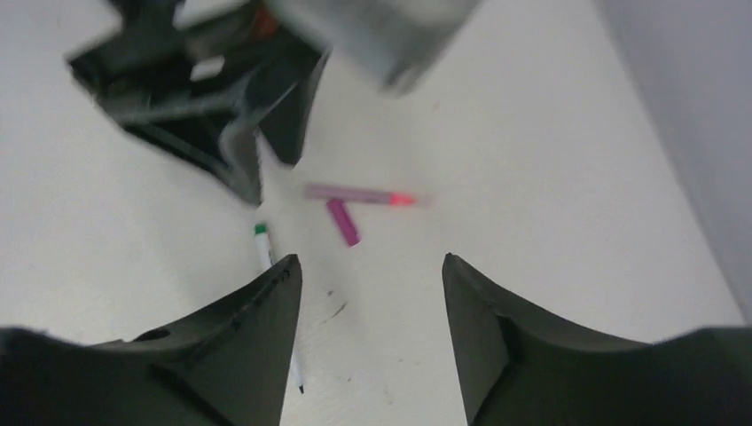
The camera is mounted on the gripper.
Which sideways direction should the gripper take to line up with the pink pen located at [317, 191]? left
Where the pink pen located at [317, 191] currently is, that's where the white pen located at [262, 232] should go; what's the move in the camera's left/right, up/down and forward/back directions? right 4.1 centimeters, then up 3.5 centimeters, then forward 2.1 centimeters
